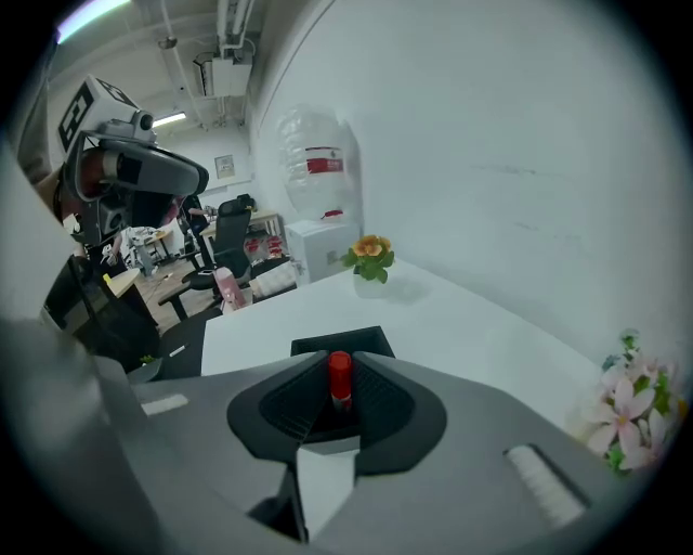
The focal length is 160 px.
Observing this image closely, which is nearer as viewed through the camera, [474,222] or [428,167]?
[474,222]

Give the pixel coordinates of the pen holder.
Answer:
[366,338]

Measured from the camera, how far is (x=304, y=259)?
0.664 m

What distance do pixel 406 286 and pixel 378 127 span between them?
1.825ft

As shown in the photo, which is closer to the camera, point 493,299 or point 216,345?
point 216,345

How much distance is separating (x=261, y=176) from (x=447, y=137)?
122.62 inches

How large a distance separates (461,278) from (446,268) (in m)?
0.054

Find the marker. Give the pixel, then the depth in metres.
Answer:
(338, 377), 0.100 metres

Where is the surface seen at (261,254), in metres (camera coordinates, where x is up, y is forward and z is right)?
(0.186, 1.514, -0.831)

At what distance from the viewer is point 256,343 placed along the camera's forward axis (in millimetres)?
281

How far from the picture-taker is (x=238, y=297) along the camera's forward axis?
1060mm

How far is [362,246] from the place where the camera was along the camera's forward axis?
0.317 metres

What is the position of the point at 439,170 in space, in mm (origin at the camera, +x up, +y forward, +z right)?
(279, 369, 256)

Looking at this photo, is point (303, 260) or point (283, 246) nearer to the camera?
point (303, 260)

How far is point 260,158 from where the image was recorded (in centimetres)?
225.3

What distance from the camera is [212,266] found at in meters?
1.332

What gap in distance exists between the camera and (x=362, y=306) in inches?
14.09

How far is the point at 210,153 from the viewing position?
2614 mm

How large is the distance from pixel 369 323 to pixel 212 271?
1.545 metres
